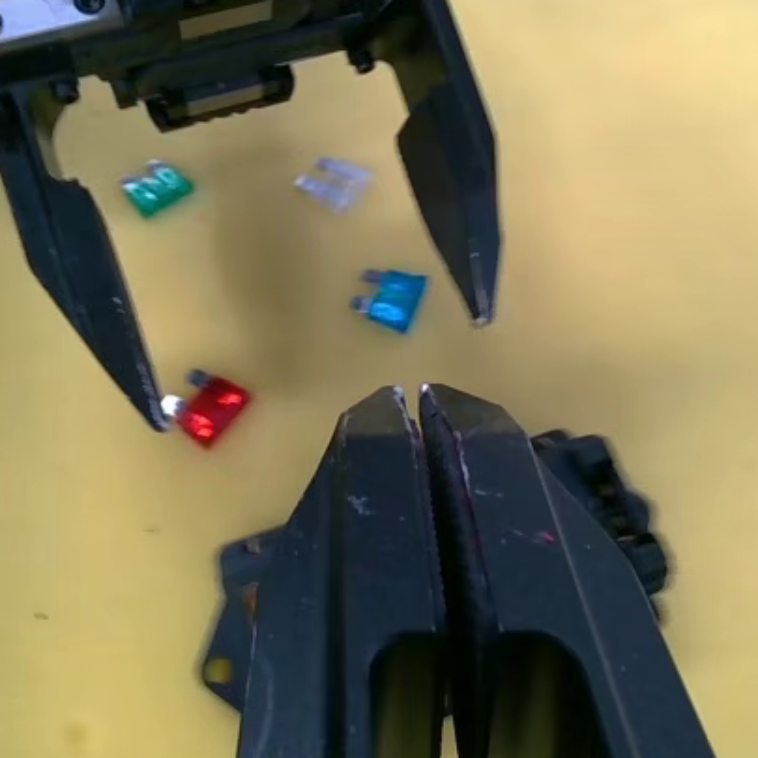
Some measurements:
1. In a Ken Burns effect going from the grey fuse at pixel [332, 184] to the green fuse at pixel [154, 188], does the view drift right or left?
Left.
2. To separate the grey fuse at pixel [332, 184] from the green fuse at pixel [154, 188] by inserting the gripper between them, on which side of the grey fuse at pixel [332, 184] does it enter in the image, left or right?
Left.
